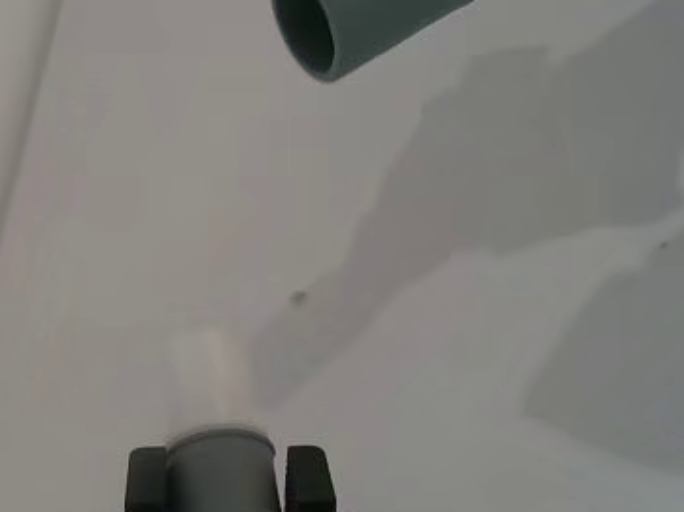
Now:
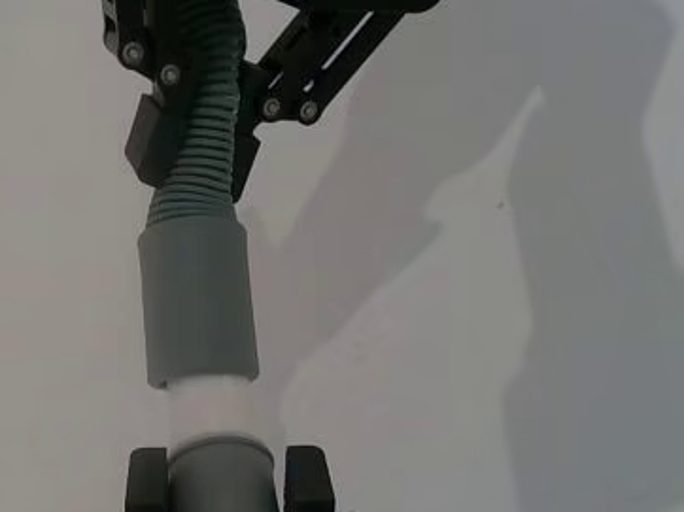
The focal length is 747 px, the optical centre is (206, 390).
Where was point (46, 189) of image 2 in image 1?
[185, 87]
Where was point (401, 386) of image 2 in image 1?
[518, 399]
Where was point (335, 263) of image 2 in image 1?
[482, 254]
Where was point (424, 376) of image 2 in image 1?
[546, 397]
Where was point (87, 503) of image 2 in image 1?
[138, 415]
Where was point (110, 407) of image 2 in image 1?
[192, 326]
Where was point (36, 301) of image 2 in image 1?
[142, 196]
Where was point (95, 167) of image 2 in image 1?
[246, 80]
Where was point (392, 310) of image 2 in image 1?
[530, 320]
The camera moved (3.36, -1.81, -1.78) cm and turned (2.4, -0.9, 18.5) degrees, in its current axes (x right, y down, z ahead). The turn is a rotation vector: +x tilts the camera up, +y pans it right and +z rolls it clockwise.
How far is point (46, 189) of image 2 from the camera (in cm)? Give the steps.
In image 1: (185, 87)
Lens distortion: small
Without the rotation = (185, 87) rotated by (-2.4, 0.9, -18.5) degrees = (108, 143)
Shift in x = 108 - 46 = 62 px
Pixels from centre = 108 - 206 = -98 px
Depth = (focal length * move right - pixels from centre * move ahead) / shift = (747 * 3.36 - (-98) * (-1.78)) / 62 = (2509.92 - 174.44) / 62 = 2335.48 / 62 = 37.7 cm
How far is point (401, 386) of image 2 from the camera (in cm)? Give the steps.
In image 1: (518, 399)
Lens distortion: small
Without the rotation = (518, 399) rotated by (-2.4, 0.9, -18.5) degrees = (523, 328)
Shift in x = 523 - 401 = 122 px
Pixels from centre = 523 - 206 = 317 px
Depth = (focal length * move right - pixels from centre * move ahead) / shift = (747 * 3.36 - 317 * (-1.78)) / 122 = (2509.92 - (-564.26)) / 122 = 3074.18 / 122 = 25.2 cm
